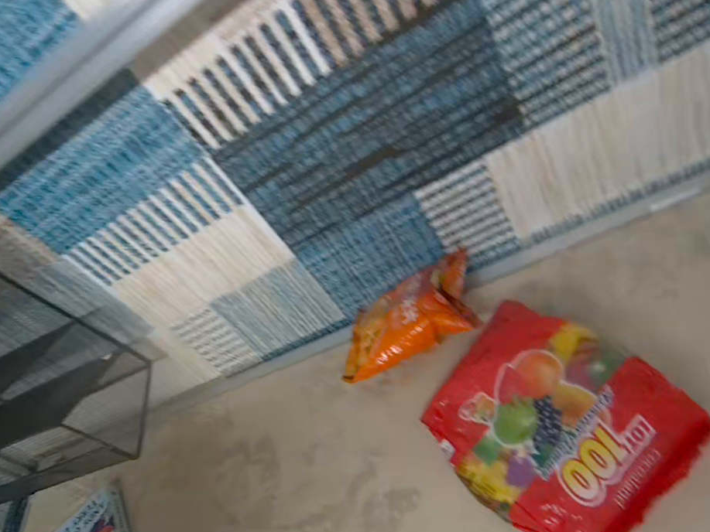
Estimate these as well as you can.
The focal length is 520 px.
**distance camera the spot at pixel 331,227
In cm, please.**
approximately 55.5 centimetres

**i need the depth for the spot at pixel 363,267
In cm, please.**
approximately 59.5 centimetres

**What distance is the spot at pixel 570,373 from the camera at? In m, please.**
approximately 0.401 metres

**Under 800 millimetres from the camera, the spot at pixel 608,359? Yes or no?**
yes

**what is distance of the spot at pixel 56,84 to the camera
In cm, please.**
approximately 36.6 centimetres

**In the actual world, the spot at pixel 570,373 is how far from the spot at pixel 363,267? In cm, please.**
approximately 25.6 centimetres

